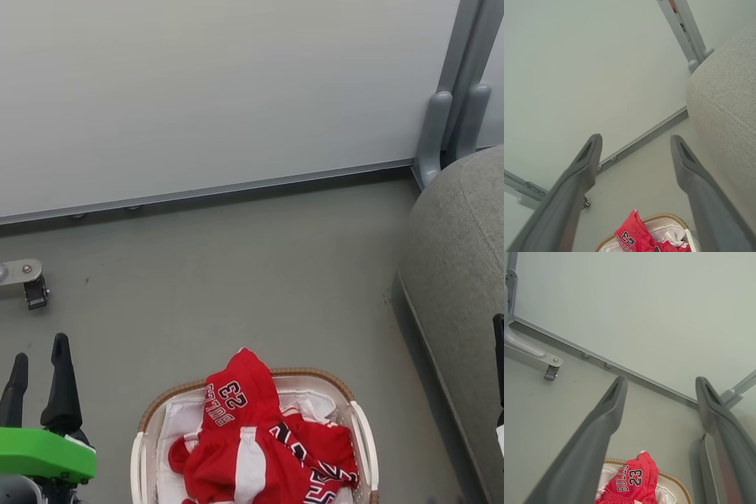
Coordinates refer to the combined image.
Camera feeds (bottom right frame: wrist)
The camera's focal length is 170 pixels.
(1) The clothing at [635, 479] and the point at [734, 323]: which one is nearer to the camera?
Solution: The clothing at [635, 479], by the look of it.
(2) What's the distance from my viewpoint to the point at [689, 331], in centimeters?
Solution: That's 64.0 cm.
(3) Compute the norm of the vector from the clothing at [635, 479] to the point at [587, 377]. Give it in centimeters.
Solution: Straight line: 49.0 cm.
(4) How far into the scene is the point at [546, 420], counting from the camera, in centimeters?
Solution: 57.8 cm.
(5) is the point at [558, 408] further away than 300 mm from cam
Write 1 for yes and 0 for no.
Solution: 1
